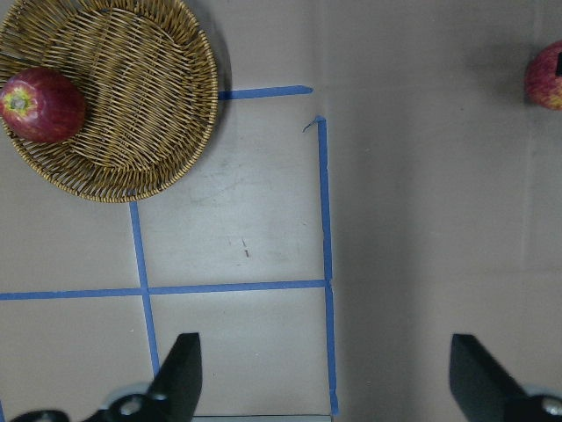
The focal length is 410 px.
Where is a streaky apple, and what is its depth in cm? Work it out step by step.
Location: (41, 103)
Edges: (43, 68), (43, 141)
Size in the image = 141 - 68 = 73 px
Physical size: about 7.5 cm
Distance from the camera = focal length * physical size / size in the image = 410 * 7.5 / 73 = 42.1 cm
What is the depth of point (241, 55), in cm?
46.6
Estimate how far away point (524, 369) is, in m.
0.54
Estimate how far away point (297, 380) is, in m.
0.56
